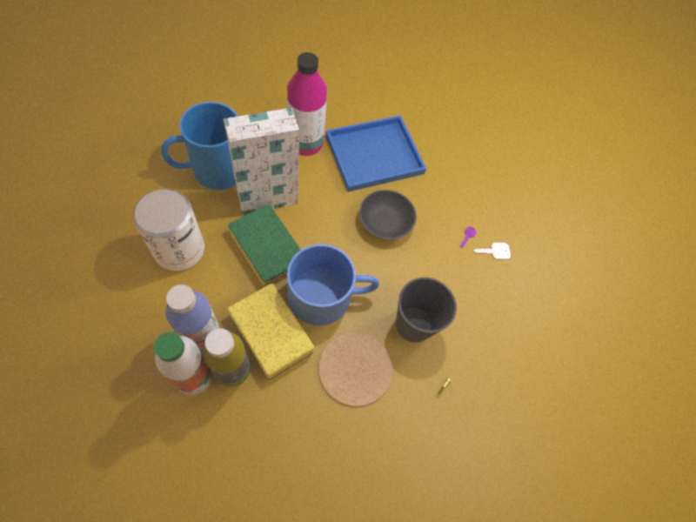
The can seen at x=169, y=229 and the bowl seen at x=387, y=214: which of them is farther from the lens?
=> The bowl
The bottle seen at x=308, y=103 and the tray seen at x=375, y=153: which of them is farther from the lens?
=> The tray
Point x=236, y=358 and point x=300, y=273: which of them is farther from the lens?
=> Point x=300, y=273
